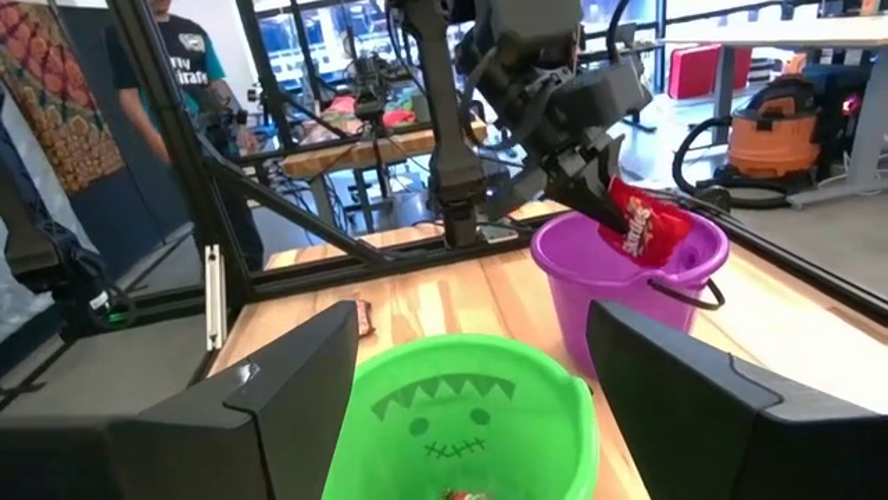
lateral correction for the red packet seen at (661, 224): right
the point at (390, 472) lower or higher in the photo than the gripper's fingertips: lower
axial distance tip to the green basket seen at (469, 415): 6.7 inches
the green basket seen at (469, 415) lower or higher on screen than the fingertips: lower
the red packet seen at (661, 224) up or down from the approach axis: down
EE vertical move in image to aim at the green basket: down
